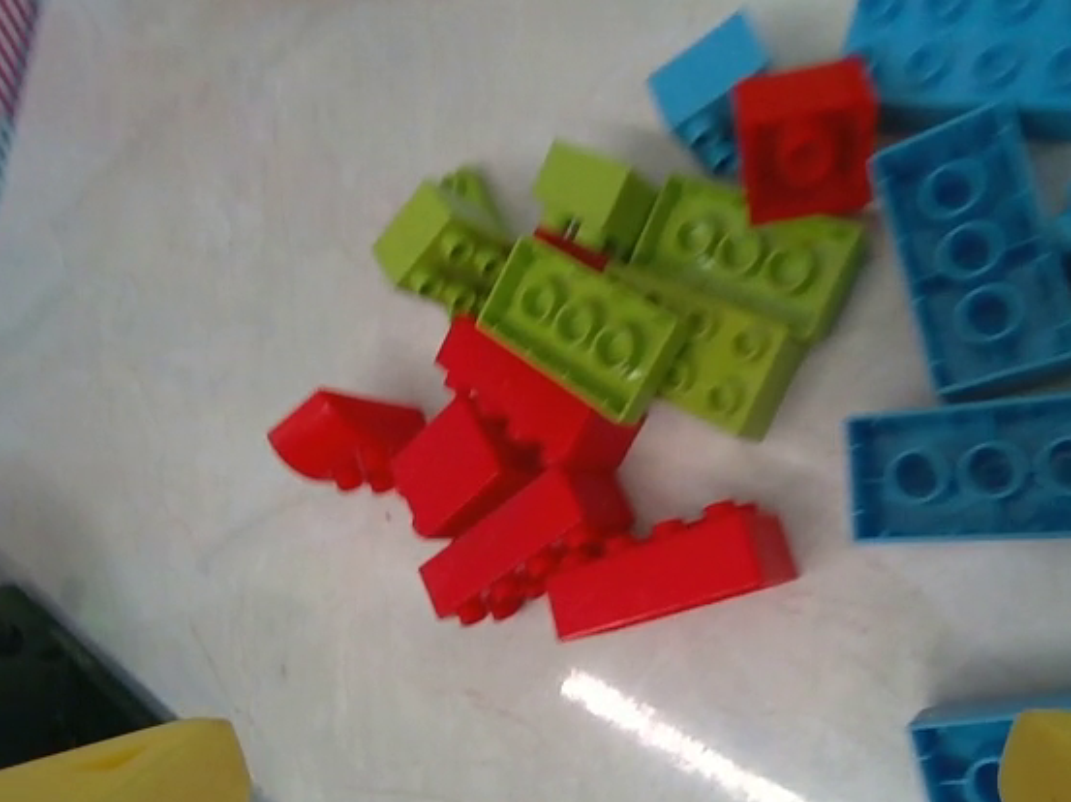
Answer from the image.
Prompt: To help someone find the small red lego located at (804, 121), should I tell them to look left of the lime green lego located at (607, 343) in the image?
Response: no

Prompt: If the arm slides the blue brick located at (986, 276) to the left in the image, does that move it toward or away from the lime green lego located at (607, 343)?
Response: toward

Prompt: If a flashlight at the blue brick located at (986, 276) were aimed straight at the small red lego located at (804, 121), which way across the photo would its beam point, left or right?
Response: left

